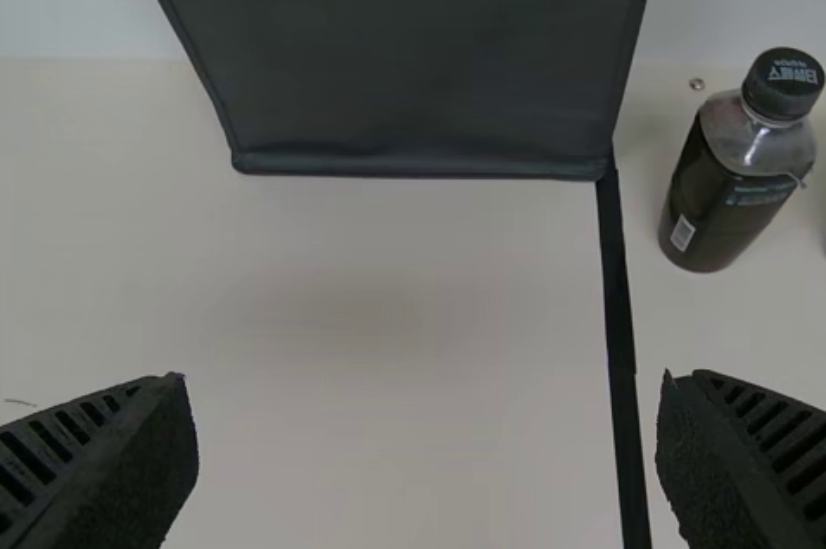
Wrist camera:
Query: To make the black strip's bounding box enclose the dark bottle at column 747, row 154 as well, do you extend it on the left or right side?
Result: Right
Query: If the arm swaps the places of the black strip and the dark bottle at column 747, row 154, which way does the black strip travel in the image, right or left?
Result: Right
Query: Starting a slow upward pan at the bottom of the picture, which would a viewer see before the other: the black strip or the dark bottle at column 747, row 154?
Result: The black strip
